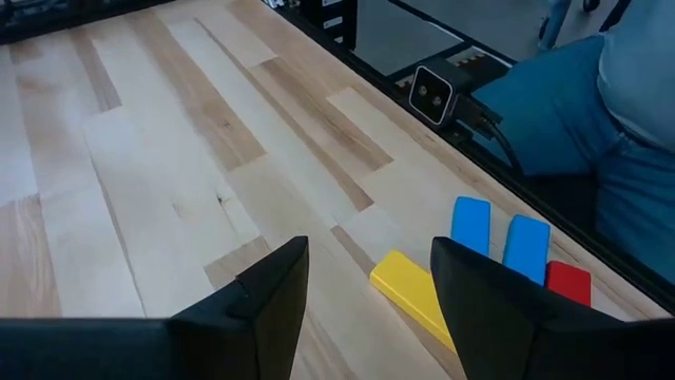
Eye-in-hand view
For alignment with the yellow block at pixel (415,292), would you move the gripper left or right?
right

Given the gripper's current pointing direction, how far ahead of the fingertips is the yellow block at pixel (415,292)? I need it in millimeters.
81

